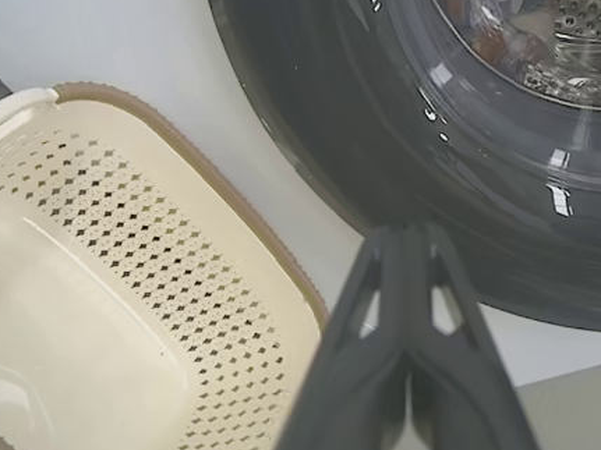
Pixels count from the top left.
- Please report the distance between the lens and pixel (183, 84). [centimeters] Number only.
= 48.2
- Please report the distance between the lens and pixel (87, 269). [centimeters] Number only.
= 57.0
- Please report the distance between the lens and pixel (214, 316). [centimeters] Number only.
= 57.3
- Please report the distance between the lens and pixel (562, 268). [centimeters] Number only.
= 41.9
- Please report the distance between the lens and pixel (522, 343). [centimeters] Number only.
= 51.7
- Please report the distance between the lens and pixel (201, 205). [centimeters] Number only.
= 51.7
